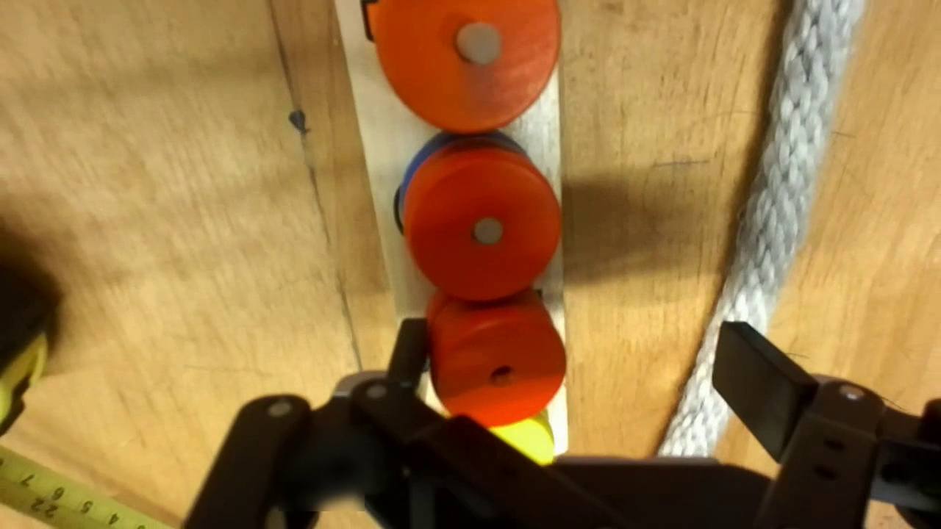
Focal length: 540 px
In reality, the red-orange disc at x=478, y=188 is 4 centimeters wide.
A straight line from the orange disc at x=468, y=96 to the red-orange disc at x=478, y=188 would be 2 centimeters long.
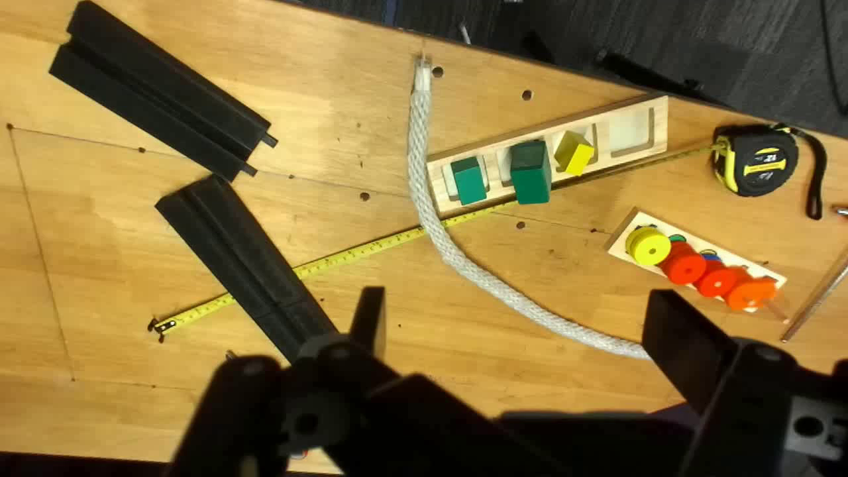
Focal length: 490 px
In reality, the yellow disc at x=649, y=244 is 4 centimeters wide.
A straight line from the orange disc at x=684, y=264 to the tape measure at x=755, y=159 would be 12 centimeters long.
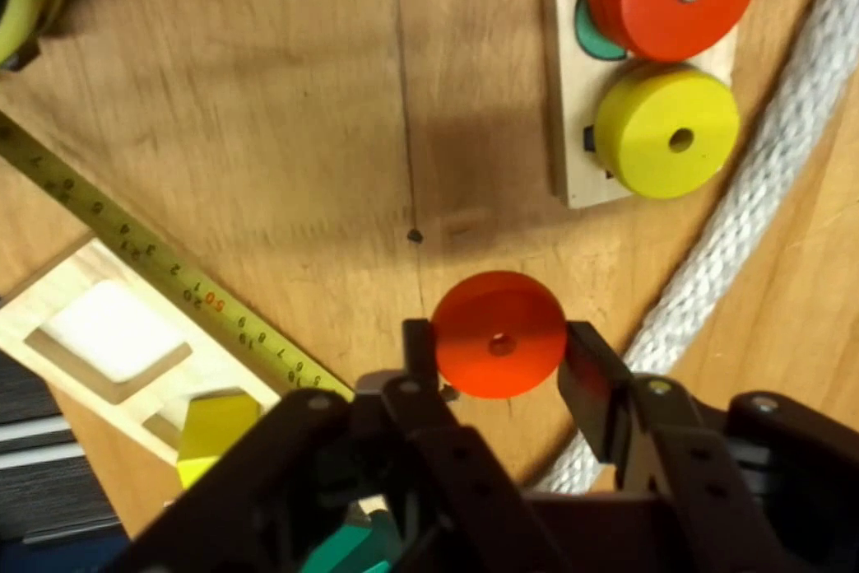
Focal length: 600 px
A straight line from the orange disc at x=499, y=323 to the yellow disc at x=667, y=114 would be 7 centimeters long.
